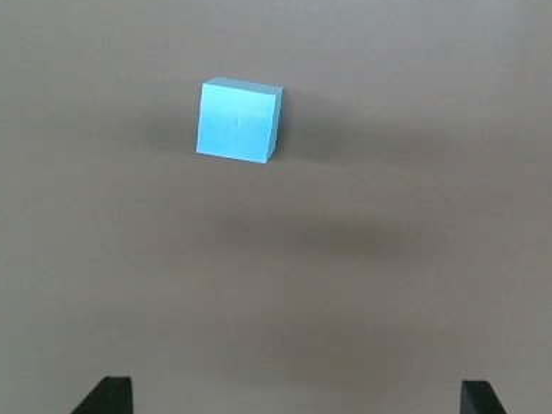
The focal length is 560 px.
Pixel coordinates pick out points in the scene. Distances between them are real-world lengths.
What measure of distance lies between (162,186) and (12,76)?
0.171 metres

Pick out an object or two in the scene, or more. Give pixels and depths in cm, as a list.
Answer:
- blue block [238,119]: 47.5 cm

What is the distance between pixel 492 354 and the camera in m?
0.581

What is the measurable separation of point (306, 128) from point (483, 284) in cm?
24.3

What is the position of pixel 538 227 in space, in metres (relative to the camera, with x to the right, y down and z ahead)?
(0.261, 0.020, 0.530)

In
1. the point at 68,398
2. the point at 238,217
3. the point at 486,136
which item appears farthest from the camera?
the point at 68,398

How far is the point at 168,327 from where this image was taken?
613mm

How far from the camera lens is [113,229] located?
1.910 ft

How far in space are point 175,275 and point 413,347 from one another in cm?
26.2

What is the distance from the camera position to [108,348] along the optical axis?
2.067 ft

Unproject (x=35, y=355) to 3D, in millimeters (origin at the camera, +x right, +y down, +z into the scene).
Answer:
(-261, 162, 643)

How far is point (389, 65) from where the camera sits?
0.497 metres

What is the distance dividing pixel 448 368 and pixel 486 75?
1.032 ft

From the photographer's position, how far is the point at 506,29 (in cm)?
47.3

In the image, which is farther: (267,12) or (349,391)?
(349,391)

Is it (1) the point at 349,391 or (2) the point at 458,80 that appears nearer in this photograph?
(2) the point at 458,80

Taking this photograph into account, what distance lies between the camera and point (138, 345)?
2.049 feet

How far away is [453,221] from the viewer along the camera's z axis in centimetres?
53.8
